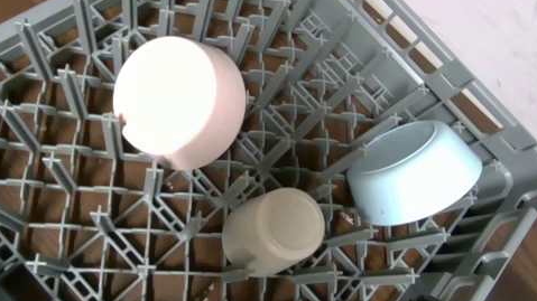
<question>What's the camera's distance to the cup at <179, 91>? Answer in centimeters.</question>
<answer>It's roughly 28.9 centimeters from the lens.</answer>
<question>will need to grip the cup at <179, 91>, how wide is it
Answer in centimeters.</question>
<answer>Something like 10.9 centimeters.</answer>
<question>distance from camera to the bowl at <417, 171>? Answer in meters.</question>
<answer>Looks like 0.299 meters.</answer>
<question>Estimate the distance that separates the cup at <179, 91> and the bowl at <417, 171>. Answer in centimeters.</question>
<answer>20.5 centimeters</answer>
